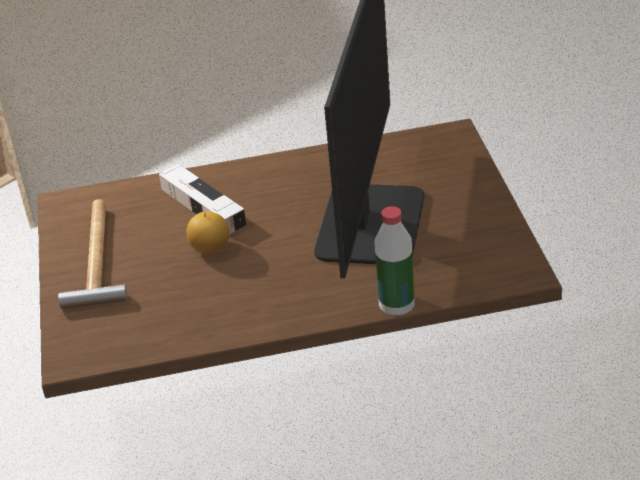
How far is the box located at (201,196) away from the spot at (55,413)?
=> Somewhere around 0.82 metres.
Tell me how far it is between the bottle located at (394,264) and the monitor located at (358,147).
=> 0.21 metres or so.
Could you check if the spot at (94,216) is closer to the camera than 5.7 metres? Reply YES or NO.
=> YES
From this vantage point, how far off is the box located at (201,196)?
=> I'd estimate 2.28 metres.
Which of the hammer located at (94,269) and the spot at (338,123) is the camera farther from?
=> The hammer located at (94,269) is deeper.
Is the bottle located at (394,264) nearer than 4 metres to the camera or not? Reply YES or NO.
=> YES
